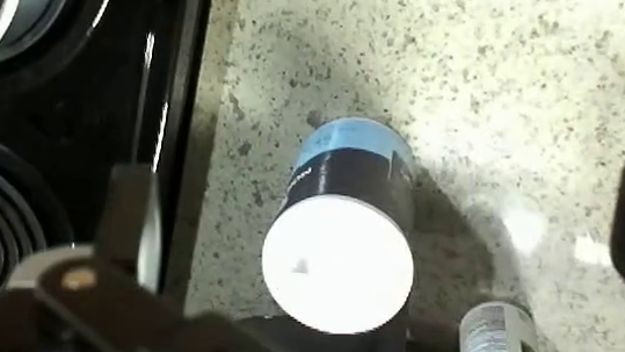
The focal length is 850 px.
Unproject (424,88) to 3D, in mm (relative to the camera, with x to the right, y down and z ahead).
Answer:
(77, -60, 593)

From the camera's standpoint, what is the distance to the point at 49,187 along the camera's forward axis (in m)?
0.60

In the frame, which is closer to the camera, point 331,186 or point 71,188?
point 331,186

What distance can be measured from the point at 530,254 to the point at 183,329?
55.8 cm

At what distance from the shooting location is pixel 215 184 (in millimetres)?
641

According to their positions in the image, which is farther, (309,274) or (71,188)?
(71,188)

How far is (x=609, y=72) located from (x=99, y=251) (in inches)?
20.05

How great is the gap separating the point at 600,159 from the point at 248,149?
0.24 m

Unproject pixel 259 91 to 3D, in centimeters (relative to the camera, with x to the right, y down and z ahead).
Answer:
(-3.9, -6.1, 60.8)

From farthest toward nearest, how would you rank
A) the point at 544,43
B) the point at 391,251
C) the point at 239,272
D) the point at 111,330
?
the point at 239,272 → the point at 544,43 → the point at 391,251 → the point at 111,330

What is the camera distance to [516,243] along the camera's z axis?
24.71 inches

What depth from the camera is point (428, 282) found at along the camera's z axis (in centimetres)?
64.8

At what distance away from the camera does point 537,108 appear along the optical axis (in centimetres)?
58.9

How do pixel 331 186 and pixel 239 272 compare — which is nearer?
pixel 331 186

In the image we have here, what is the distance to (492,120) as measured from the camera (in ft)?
1.96

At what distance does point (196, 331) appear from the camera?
0.320ft

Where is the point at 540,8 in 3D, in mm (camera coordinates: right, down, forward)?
(148, -109, 564)

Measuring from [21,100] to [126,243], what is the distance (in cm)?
48.5

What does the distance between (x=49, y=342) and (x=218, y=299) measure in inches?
22.61

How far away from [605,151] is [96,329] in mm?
539

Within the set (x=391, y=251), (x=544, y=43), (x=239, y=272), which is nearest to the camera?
(x=391, y=251)

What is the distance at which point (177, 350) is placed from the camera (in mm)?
94

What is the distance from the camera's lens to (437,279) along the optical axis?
64.5cm
